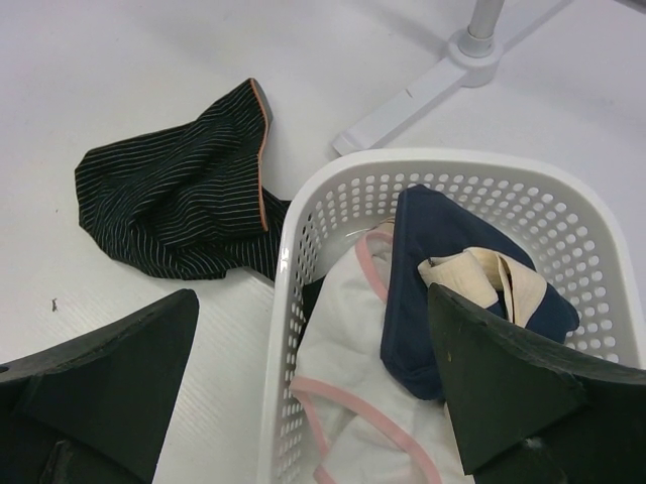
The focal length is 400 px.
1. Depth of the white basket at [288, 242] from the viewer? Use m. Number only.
0.281
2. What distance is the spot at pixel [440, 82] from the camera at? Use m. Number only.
0.405
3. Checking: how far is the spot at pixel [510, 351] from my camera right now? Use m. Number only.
0.084
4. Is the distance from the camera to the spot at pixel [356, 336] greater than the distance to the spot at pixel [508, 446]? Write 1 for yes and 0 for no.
1
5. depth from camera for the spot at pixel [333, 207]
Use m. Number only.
0.327
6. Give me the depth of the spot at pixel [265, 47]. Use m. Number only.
0.445
